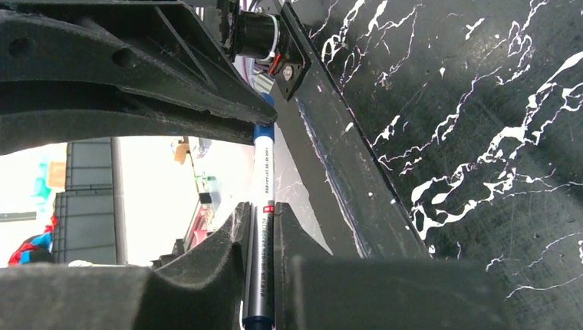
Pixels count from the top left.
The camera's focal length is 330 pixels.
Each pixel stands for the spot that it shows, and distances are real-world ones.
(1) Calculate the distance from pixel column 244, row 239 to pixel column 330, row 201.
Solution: 296 millimeters
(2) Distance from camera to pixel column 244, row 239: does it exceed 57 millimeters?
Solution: yep
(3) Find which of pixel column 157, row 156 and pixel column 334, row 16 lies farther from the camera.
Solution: pixel column 157, row 156
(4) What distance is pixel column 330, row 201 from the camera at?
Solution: 390 millimeters
